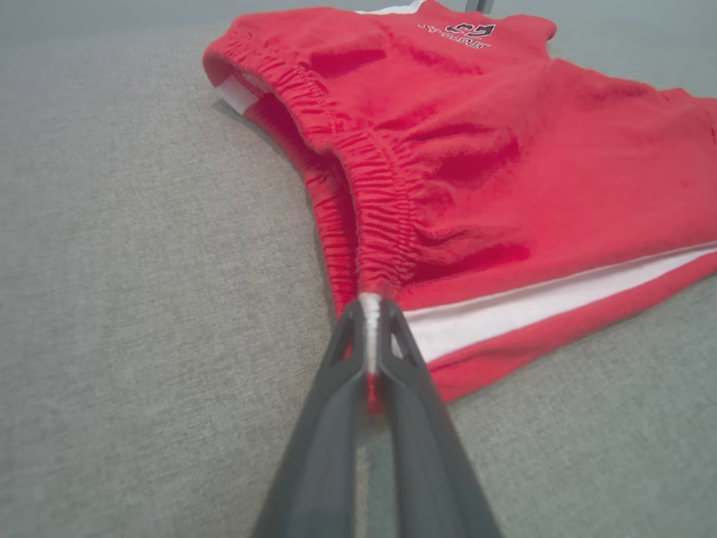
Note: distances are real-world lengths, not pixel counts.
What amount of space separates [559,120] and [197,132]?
19.8 cm

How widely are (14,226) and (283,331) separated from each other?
11.2cm

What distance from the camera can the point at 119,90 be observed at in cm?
21.0

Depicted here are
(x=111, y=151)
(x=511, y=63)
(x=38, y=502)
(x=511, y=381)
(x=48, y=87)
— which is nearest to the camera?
(x=38, y=502)

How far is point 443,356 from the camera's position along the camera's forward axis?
12.0 cm

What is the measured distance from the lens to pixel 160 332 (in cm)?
12.1

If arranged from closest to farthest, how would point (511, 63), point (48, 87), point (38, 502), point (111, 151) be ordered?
point (38, 502) → point (111, 151) → point (48, 87) → point (511, 63)

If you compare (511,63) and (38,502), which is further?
(511,63)

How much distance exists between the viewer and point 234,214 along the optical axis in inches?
6.01

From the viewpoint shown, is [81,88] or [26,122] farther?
[81,88]

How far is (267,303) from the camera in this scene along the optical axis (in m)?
0.130

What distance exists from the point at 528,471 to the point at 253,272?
11.5 centimetres

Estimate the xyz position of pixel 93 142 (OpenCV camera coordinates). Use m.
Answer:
(-0.122, -0.059, 0.176)

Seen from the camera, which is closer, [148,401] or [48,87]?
[148,401]

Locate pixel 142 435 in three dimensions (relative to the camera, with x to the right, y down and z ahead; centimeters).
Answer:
(-6.1, 4.7, 10.4)

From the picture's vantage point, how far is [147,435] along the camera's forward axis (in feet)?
0.340

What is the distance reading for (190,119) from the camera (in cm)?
19.3

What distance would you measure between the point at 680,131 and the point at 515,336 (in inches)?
8.20

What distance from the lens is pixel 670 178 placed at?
19.2 cm

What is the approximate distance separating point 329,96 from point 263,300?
4.09 inches

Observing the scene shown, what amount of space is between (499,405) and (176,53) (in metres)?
0.281

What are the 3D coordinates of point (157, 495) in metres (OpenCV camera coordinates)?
(-0.053, 0.060, 0.096)

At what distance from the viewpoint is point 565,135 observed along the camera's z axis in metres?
0.206
